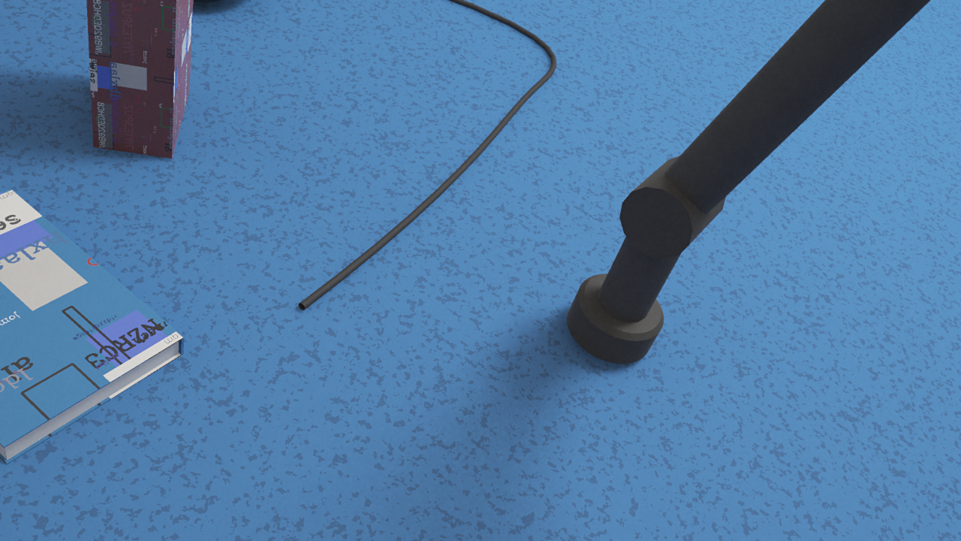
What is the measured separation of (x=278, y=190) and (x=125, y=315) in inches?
7.46

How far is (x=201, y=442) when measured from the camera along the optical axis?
558mm

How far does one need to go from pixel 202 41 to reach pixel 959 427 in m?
0.75

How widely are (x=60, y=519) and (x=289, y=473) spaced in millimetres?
129

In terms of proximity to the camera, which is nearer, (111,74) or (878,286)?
(111,74)

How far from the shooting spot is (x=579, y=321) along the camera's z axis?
2.257ft

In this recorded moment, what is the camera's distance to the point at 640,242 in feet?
2.05

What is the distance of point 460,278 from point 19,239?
1.037 feet

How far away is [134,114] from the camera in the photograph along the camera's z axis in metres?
0.70

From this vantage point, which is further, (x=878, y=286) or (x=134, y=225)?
(x=878, y=286)

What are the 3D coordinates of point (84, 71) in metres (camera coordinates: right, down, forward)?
(-0.343, -0.172, 0.785)

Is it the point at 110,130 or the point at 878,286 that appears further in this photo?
the point at 878,286

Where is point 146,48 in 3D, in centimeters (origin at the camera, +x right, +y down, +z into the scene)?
(-24.4, -16.2, 66.3)

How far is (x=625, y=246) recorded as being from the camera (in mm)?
651

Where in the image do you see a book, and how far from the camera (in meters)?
(64,331), 0.569 meters

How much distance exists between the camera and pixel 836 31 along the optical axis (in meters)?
0.49

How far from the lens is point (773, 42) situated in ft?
3.90

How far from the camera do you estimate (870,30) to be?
1.593ft
